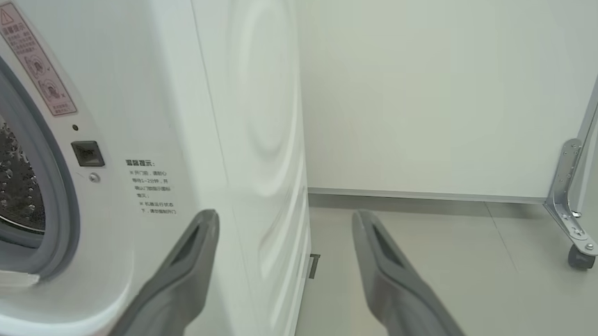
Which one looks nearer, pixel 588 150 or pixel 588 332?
pixel 588 332

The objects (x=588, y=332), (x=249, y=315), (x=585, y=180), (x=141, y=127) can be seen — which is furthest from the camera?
(x=585, y=180)

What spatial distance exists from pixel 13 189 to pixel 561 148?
3.429 feet

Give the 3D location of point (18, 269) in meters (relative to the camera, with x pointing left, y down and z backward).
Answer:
(0.308, 0.109, -0.331)

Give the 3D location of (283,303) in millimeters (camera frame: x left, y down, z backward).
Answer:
(26, 208, -505)

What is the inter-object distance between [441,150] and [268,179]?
567mm

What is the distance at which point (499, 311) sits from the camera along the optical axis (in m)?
0.65

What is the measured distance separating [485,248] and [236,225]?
725 mm

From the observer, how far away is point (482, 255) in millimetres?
797

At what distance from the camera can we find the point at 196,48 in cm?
24.0

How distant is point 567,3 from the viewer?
27.45 inches

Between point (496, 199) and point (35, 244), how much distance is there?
0.96 meters

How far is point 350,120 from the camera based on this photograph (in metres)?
0.85

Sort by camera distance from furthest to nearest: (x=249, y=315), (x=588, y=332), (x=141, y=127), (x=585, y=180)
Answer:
1. (x=585, y=180)
2. (x=588, y=332)
3. (x=249, y=315)
4. (x=141, y=127)

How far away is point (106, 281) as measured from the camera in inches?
12.66

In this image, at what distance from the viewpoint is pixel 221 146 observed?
0.915ft

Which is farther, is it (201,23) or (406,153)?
(406,153)

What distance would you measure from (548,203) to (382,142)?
43.2cm

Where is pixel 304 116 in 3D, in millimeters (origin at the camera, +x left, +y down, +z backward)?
(-9, -124, -862)

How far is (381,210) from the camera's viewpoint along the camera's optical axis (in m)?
0.99

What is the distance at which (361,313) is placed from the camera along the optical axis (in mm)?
663

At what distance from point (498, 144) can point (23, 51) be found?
2.875 ft

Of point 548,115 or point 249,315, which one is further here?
point 548,115
